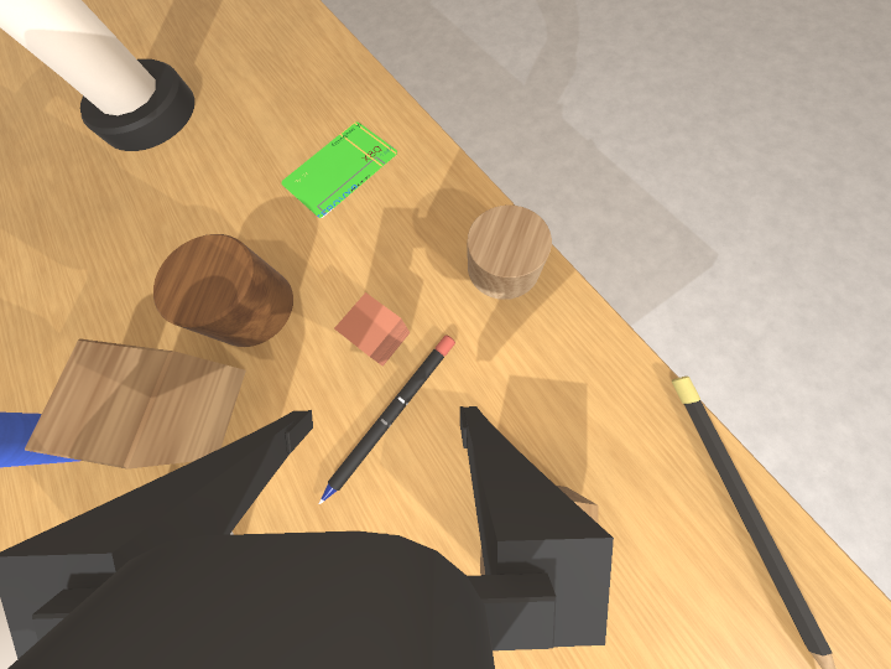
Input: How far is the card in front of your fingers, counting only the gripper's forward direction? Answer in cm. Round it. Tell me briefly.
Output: Looks like 12 cm.
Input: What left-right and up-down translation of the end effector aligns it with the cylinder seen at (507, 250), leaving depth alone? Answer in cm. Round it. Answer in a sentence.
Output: 7 cm to the right and 9 cm up should do it.
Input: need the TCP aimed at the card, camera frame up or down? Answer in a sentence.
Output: Go up to aim at the card.
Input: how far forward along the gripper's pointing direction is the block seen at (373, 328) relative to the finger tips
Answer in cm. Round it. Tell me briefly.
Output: 3 cm more.
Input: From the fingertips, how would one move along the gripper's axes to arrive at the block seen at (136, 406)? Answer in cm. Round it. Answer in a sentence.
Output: 12 cm to the left, 1 cm up and 1 cm back to get there.
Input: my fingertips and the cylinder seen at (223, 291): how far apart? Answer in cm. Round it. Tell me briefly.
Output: Something like 12 cm.
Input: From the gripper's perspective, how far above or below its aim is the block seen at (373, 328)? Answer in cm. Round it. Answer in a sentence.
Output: Move 4 cm up.
